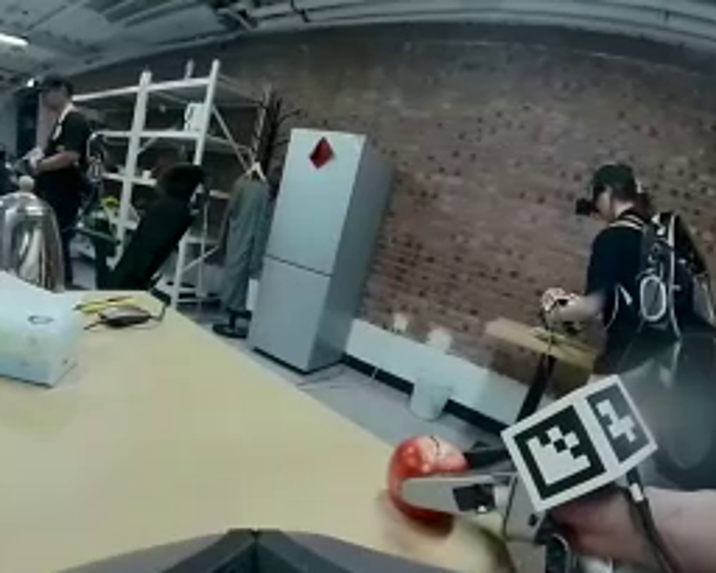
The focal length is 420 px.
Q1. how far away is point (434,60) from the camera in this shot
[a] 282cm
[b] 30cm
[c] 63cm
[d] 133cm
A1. [a] 282cm

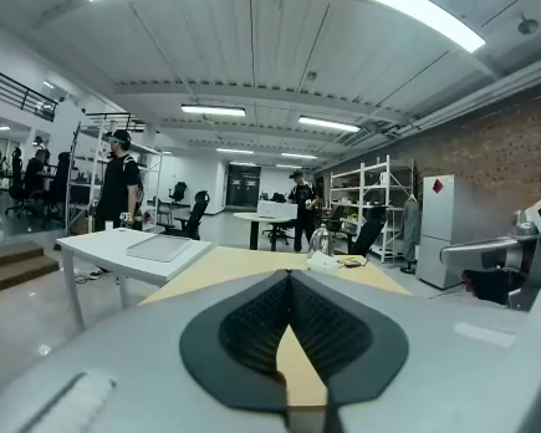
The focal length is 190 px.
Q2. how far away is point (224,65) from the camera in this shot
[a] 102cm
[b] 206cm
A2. [b] 206cm

